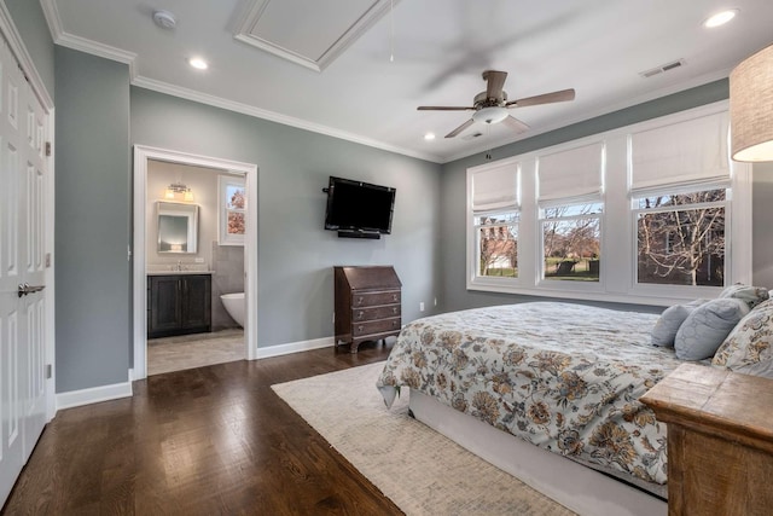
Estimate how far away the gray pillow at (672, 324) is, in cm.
166.0
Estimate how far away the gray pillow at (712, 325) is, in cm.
144.0
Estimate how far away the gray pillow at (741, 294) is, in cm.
168.7
